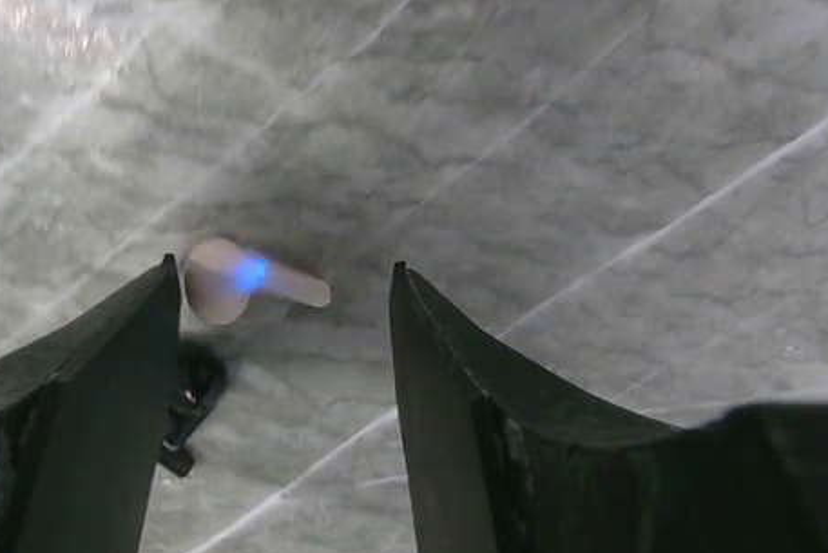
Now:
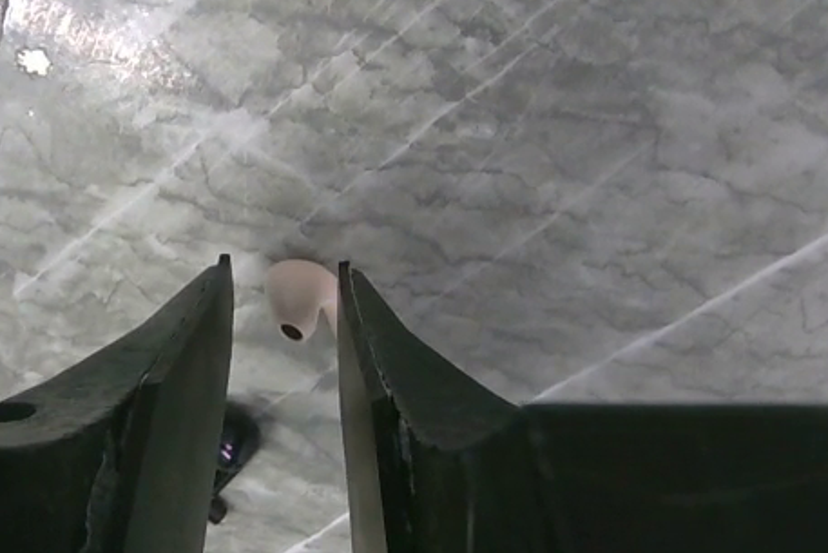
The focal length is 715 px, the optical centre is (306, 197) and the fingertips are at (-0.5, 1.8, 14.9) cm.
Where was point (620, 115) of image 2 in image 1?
out of view
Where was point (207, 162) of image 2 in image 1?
[154, 60]
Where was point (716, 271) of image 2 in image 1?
[715, 163]
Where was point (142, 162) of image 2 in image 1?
[79, 64]
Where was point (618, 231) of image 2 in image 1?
[611, 122]
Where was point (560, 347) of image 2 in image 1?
[551, 257]
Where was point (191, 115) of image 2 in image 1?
[133, 4]
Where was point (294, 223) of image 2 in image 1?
[255, 129]
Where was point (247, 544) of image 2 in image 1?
[218, 499]
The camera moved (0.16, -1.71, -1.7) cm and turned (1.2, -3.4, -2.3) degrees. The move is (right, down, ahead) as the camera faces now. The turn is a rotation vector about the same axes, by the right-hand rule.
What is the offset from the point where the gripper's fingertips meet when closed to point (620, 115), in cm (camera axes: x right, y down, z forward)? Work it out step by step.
Match in image 1: out of view, so can't triangulate
Depth ≈ 14.6 cm
Right of the camera = (x - centre x) · depth / focal length = (620 - 306) · 14.6 / 715 = 6.4 cm
Down from the camera = (y - centre y) · depth / focal length = (115 - 197) · 14.6 / 715 = -1.7 cm
Offset = (right, down, depth) - fingertips = (6.4, -1.7, 14.6) - (-0.5, 1.8, 14.9) = (6.9, -3.5, -0.3) cm
Would the fingertips close on that exact spot? no
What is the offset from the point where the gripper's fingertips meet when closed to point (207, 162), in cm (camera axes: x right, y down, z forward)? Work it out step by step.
Match in image 1: (154, 60)
Lens distortion: small
Without the rotation = (154, 60) rotated by (-1.2, 3.4, 2.3) degrees = (204, 72)
Parallax in y = 72 - 162 = -90 px
Pixels from centre = 72 - 197 = -125 px
Depth = (focal length · move down - pixels from centre · move ahead) / parallax = (715 · (-1.71) - (-125) · (-1.7)) / (-90) = (-1222.65 - 212.5) / (-90) = -1435.15 / (-90) = 15.9 cm
Right of the camera = (x - centre x) · depth / focal length = (207 - 306) · 15.9 / 715 = -2.2 cm
Down from the camera = (y - centre y) · depth / focal length = (162 - 197) · 15.9 / 715 = -0.8 cm
Offset = (right, down, depth) - fingertips = (-2.2, -0.8, 15.9) - (-0.5, 1.8, 14.9) = (-1.7, -2.6, 1.0) cm
Would the fingertips close on that exact spot? no
